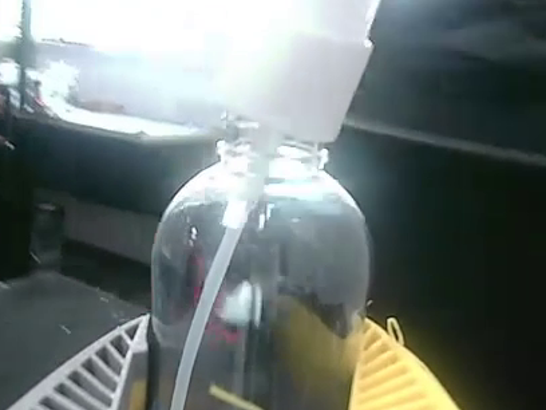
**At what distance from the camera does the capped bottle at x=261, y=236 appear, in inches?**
About 4.0 inches.

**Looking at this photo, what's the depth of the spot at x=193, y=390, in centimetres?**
About 10.7 centimetres.

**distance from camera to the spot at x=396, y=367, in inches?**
About 4.3 inches.

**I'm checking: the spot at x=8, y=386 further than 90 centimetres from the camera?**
No.

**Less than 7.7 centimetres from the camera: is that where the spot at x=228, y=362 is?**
No.

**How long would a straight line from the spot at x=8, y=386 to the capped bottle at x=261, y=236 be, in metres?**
About 0.361 metres.

